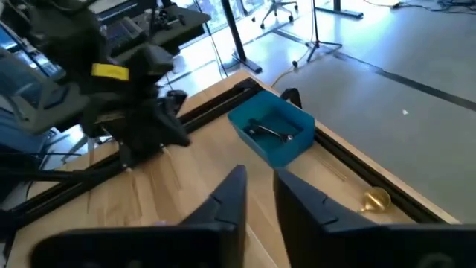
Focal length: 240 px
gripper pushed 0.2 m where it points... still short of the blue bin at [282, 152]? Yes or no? Yes.
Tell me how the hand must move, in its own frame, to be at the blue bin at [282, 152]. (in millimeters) 68 to the right, then 146 down, then 339 forward
